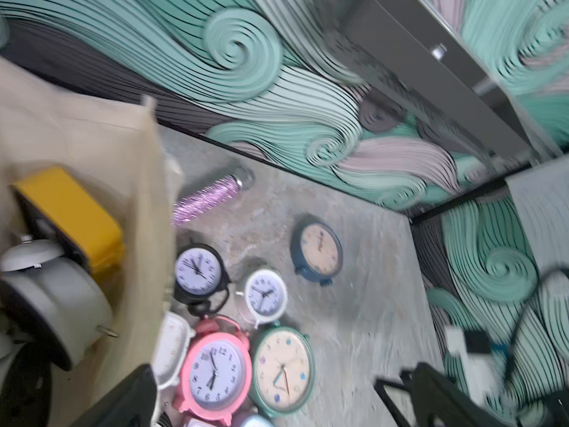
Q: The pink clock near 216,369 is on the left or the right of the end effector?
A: left
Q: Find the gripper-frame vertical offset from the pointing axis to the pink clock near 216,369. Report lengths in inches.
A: down 10.7 in
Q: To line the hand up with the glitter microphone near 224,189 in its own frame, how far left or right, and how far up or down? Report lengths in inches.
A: left 4.4 in and down 3.5 in
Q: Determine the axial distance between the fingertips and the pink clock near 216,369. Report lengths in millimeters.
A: 195 mm
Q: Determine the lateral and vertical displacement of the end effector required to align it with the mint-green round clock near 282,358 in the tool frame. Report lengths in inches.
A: left 0.1 in and down 12.3 in
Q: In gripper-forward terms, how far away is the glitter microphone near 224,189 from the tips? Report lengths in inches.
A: 16.3 in
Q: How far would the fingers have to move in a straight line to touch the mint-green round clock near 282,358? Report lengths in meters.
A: 0.395 m
